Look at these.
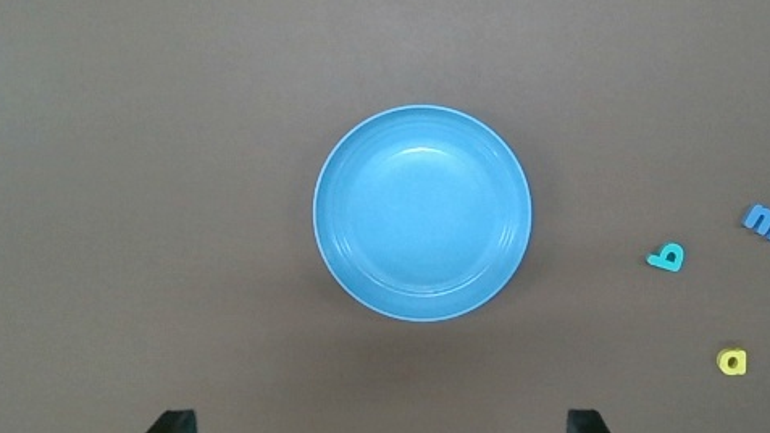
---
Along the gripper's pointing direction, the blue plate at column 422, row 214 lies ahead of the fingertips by 42.3 cm.
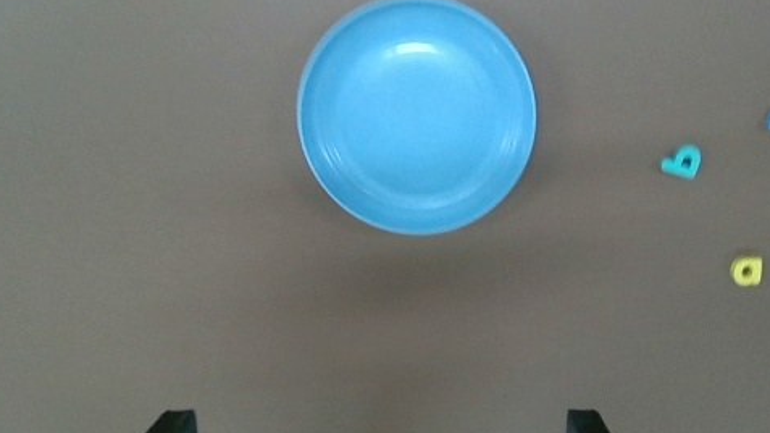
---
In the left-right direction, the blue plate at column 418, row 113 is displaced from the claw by 0.6 cm right.
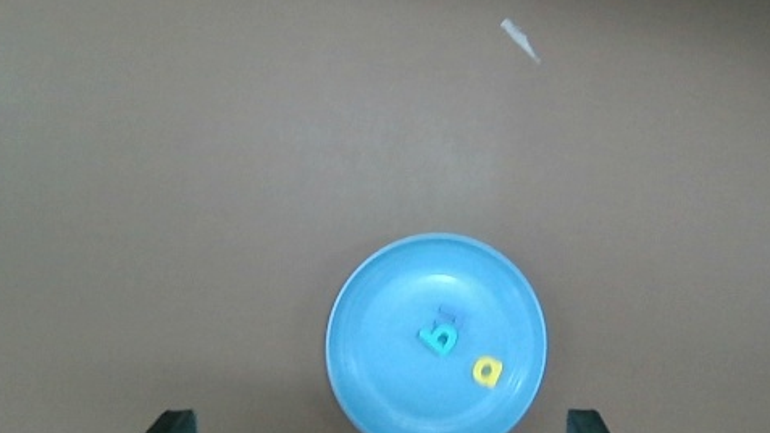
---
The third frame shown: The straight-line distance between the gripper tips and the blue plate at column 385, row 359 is 42.0 cm.
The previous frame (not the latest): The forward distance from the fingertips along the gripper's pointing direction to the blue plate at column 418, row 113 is 38.2 cm.
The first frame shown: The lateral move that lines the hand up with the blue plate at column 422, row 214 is 0.9 cm right.
